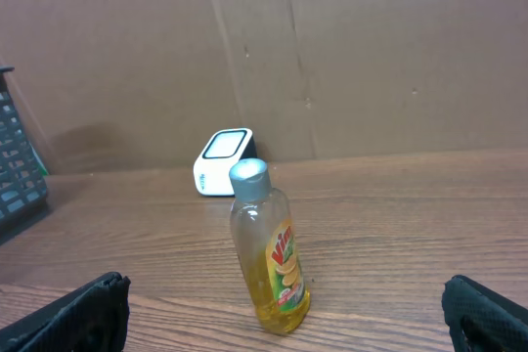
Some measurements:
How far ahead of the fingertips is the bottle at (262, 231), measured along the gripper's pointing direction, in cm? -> It's 14 cm.
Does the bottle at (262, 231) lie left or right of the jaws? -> Left, as far as I can tell.
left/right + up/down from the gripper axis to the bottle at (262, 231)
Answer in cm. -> Move 3 cm to the left and 8 cm down.
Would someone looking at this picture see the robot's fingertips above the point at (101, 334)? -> Yes.
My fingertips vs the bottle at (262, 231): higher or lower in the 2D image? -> The fingertips are lower in the 2D image.
